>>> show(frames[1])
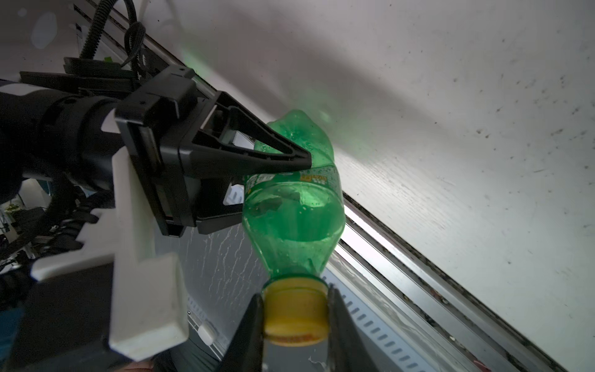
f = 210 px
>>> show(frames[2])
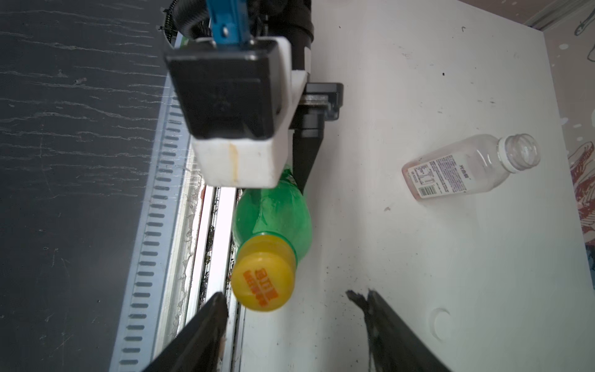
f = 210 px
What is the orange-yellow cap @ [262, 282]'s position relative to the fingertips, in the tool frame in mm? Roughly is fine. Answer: left: 15 millimeters, up: 10 millimeters, forward: 1 millimeter
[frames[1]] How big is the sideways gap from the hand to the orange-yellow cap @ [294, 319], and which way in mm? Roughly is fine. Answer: left: 1 millimeter
